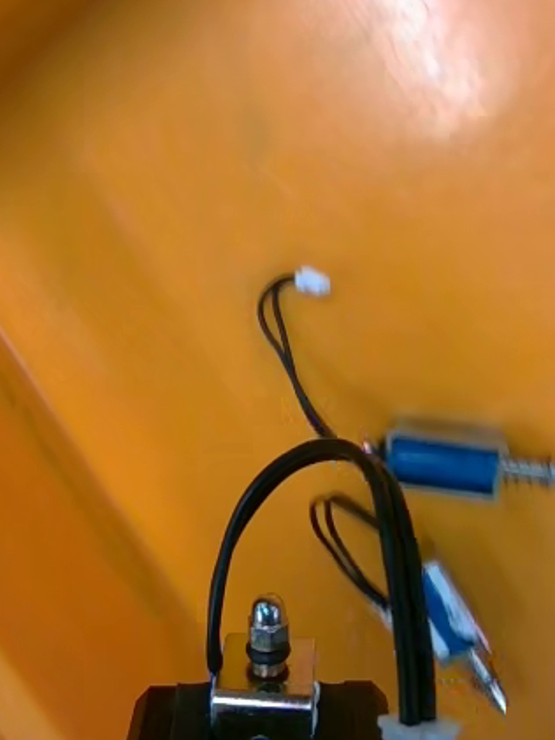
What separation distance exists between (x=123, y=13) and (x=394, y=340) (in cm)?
11.3

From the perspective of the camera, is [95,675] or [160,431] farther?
[160,431]

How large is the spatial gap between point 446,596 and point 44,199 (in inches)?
6.26

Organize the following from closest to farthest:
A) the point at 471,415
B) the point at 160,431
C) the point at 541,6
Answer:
1. the point at 541,6
2. the point at 471,415
3. the point at 160,431

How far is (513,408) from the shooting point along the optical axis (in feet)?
0.606

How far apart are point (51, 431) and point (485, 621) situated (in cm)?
14.1

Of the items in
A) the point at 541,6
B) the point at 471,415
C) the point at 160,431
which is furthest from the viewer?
the point at 160,431

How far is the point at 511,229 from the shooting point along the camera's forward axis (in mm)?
175

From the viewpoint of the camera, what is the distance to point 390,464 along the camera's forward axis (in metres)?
0.182

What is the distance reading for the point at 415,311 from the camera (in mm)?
184

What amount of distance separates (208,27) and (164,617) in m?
0.171

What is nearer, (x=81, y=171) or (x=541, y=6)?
(x=541, y=6)

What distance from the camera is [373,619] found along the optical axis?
0.208 metres

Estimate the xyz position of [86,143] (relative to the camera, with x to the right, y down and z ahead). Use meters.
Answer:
(-0.053, -0.063, 0.192)

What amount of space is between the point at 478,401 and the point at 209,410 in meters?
0.076

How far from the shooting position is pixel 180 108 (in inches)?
7.29

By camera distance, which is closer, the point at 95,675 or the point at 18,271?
the point at 95,675

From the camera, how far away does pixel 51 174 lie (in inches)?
7.72

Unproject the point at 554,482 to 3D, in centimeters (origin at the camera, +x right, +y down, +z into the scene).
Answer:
(7.4, 3.0, 18.5)

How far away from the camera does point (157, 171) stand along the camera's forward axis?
0.190 m

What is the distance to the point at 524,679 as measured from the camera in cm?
20.1

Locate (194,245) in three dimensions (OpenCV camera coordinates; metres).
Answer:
(-0.023, -0.035, 0.193)

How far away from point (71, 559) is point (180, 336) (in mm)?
70
